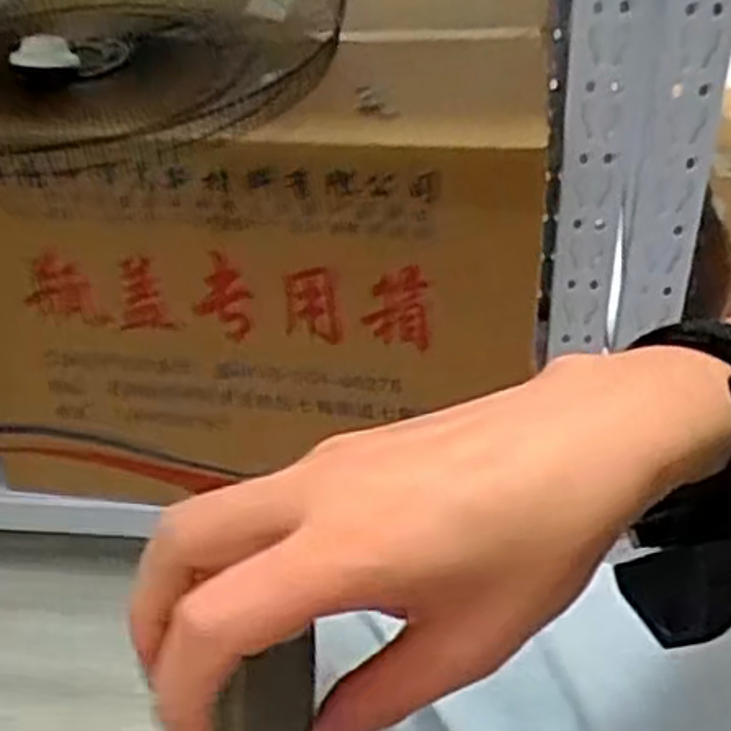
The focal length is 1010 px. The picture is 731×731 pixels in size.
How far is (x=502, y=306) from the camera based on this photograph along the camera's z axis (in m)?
0.985

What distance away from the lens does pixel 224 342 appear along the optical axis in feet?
3.363

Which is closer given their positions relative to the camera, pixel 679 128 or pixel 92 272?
pixel 679 128

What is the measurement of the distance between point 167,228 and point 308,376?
8.74 inches

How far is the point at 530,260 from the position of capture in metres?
0.937

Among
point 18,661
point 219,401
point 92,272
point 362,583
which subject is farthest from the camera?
point 18,661

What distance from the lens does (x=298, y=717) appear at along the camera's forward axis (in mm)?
299

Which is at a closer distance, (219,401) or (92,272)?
(92,272)

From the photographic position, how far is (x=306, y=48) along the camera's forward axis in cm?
114.3

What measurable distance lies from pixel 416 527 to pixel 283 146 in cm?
62.3

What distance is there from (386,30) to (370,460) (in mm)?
824

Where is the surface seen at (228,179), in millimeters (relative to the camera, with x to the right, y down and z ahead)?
(-119, -162, 868)

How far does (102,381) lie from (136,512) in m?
0.197

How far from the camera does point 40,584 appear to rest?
1.302 metres

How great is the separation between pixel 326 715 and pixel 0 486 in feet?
3.304

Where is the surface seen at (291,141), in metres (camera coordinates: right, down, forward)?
(-0.061, -0.185, 0.828)

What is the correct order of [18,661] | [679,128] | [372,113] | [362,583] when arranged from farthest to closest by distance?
[18,661] → [372,113] → [679,128] → [362,583]

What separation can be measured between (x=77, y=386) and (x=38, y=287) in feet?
0.450

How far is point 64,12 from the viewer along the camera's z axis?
4.556 feet

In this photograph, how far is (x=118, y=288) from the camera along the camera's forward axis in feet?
3.269

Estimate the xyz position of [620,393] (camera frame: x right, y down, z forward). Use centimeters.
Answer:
(7.5, 0.8, 30.0)

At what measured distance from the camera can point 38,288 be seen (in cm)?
100.9

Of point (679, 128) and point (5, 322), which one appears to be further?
point (5, 322)
